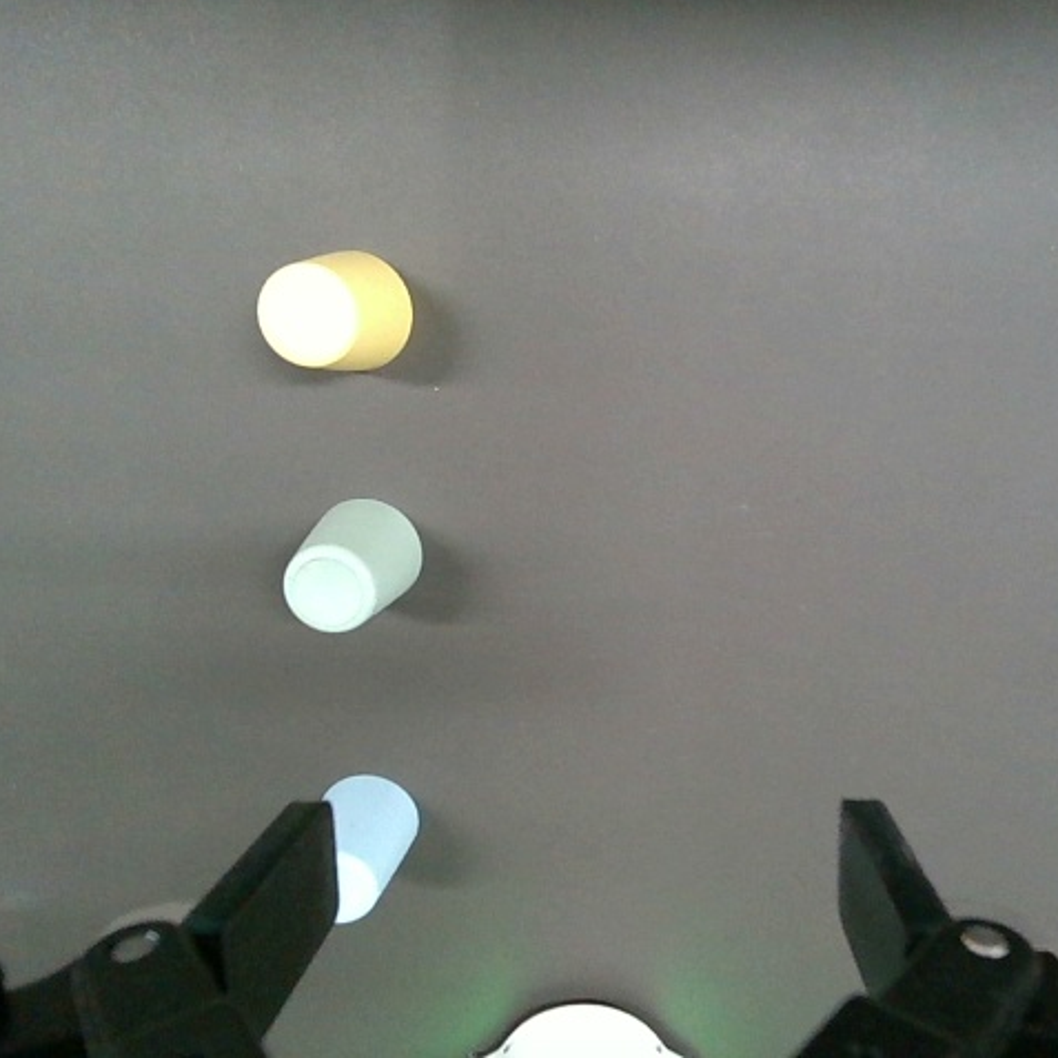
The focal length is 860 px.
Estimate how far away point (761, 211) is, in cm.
54.4
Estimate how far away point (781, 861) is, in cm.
67.8
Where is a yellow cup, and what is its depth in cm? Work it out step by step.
Location: (338, 309)
Opposite edges: (334, 253), (334, 369)
Apparent span = 369 − 253 = 116 px
True span ≈ 6.6 cm
Depth = focal length × true span ÷ apparent span = 860 × 6.6 ÷ 116 = 48.9 cm
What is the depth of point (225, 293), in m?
0.550
